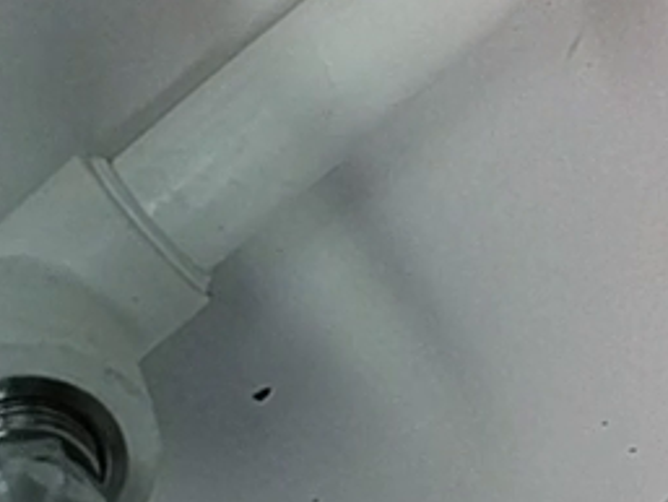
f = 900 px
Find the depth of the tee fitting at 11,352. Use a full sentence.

The tee fitting at 11,352 is at a depth of 10.9 centimeters.

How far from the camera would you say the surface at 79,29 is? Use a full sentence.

The surface at 79,29 sits 14.0 centimeters from the camera.

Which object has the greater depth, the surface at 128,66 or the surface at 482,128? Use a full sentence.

Looking at the surface at 128,66 and the surface at 482,128, the one further back is the surface at 482,128.

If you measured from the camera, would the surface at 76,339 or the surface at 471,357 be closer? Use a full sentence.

Of the surface at 471,357 and the surface at 76,339, the one nearer the lens is the surface at 76,339.

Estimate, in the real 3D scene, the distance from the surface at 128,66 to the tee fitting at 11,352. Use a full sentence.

The surface at 128,66 and the tee fitting at 11,352 sit about 6.1 centimeters from each other.

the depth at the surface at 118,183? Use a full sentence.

The surface at 118,183 has a depth from the camera of 13.9 centimeters.

